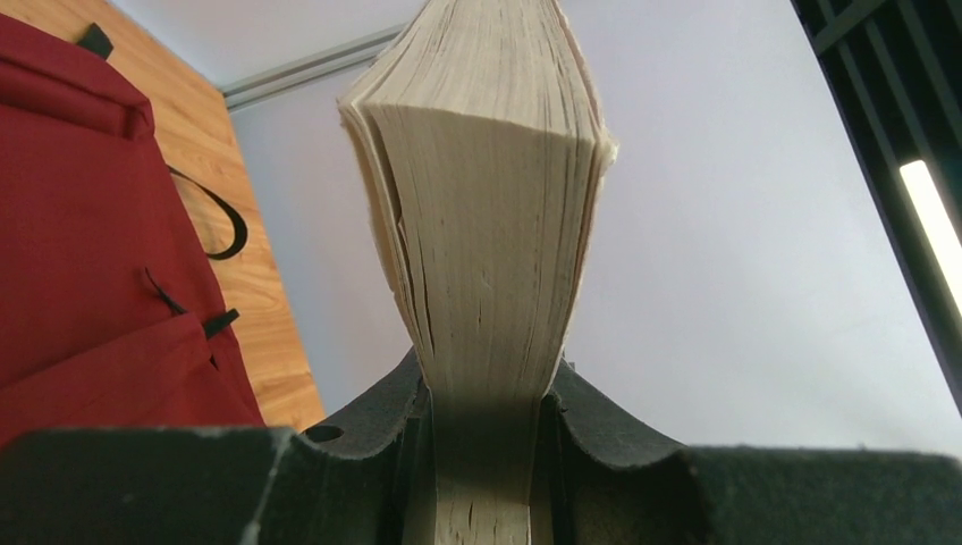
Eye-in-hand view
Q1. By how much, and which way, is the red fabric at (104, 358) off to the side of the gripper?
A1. 21.6 centimetres left

